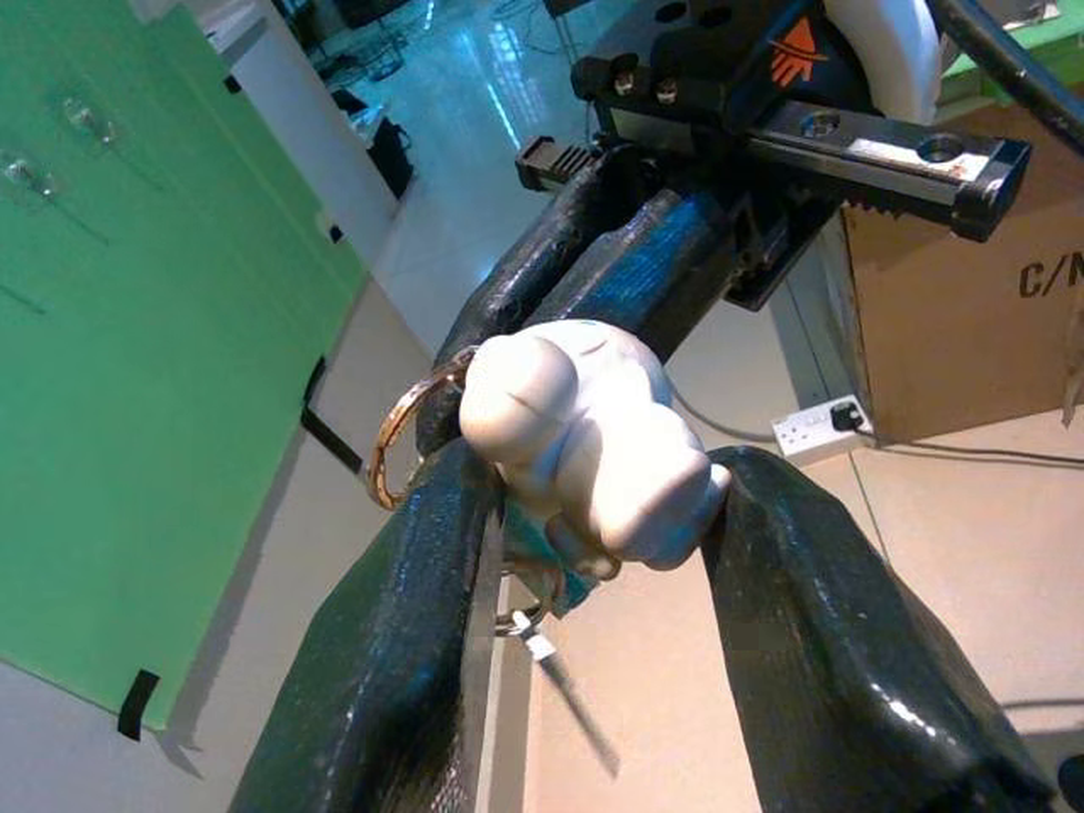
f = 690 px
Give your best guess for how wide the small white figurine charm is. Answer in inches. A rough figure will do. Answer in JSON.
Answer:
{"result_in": 1}
